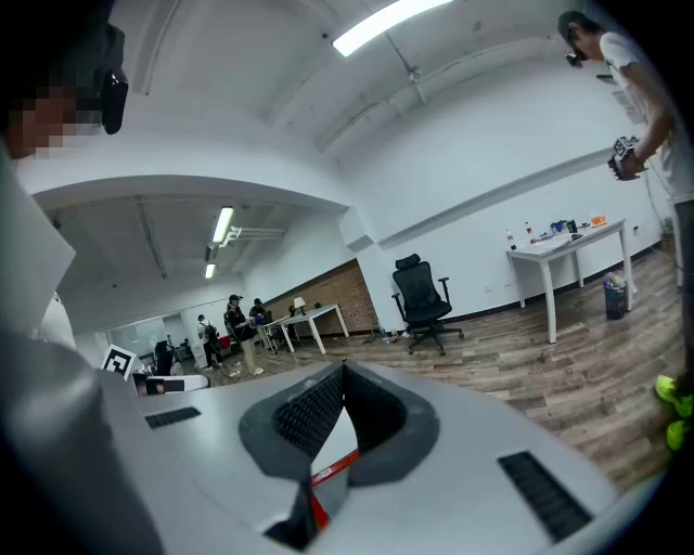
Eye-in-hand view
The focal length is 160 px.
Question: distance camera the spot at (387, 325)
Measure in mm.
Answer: 2517 millimeters

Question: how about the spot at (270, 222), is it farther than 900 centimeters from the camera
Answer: no

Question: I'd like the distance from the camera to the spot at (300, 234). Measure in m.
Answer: 3.45 meters

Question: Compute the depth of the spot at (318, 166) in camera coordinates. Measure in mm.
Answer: 2079 millimeters

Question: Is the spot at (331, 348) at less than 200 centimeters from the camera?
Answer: no

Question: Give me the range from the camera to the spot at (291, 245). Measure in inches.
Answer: 147 inches

